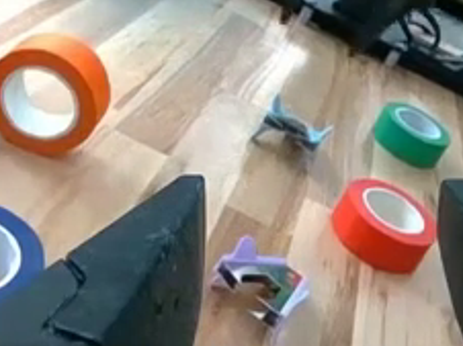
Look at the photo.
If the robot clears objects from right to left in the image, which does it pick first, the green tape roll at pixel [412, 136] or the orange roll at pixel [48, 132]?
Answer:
The green tape roll
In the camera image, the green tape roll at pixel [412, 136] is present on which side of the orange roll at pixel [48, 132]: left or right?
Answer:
Right
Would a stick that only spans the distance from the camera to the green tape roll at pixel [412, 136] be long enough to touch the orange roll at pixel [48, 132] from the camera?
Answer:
Yes
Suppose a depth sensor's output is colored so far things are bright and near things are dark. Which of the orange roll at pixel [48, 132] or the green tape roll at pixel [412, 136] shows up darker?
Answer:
The orange roll
